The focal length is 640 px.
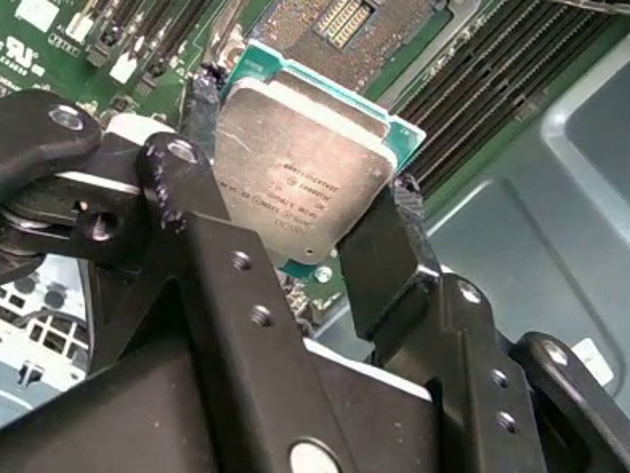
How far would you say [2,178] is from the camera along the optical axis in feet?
0.275

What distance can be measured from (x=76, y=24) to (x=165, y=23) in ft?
0.130

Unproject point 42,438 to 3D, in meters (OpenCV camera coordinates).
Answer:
(-0.026, 0.020, 0.060)

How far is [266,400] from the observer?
2.74 inches

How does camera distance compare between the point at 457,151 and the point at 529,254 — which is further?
the point at 457,151

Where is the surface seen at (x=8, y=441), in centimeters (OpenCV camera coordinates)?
(-2.9, 2.0, 5.9)

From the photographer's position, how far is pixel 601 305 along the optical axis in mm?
203

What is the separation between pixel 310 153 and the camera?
14.3 centimetres

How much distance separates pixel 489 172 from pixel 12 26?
0.204 meters

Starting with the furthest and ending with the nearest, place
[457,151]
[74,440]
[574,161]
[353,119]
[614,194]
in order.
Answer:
1. [457,151]
2. [574,161]
3. [614,194]
4. [353,119]
5. [74,440]

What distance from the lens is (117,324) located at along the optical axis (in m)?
0.104

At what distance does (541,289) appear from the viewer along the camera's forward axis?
0.741 ft

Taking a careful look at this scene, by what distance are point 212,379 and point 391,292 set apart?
0.205 feet

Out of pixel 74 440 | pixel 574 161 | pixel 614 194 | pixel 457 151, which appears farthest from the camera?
pixel 457 151

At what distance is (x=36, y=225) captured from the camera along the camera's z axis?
10.1 cm

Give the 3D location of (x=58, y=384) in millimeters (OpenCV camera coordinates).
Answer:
(-94, 54, 227)

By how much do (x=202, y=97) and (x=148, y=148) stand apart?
35 mm

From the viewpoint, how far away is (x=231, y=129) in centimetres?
14.0

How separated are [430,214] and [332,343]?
7.8 cm

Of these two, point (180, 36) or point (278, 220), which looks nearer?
point (278, 220)

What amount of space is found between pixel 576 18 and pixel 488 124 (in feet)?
0.167

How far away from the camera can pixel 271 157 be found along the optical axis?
0.471 feet
